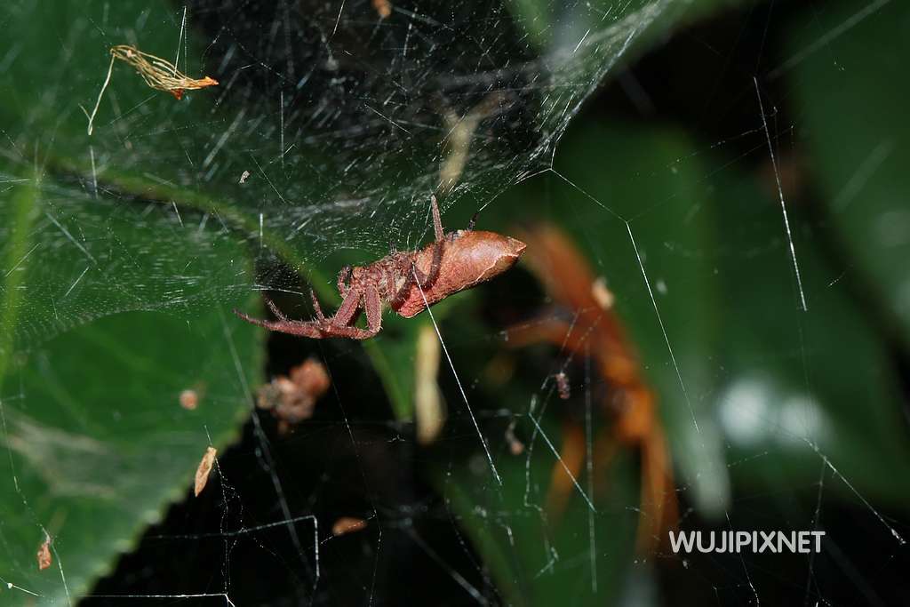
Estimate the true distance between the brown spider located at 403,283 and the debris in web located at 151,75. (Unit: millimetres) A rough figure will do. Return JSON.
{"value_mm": 25}

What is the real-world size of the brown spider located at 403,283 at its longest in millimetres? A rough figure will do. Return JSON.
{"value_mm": 23}

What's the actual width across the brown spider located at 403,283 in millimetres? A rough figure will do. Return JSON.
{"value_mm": 5}

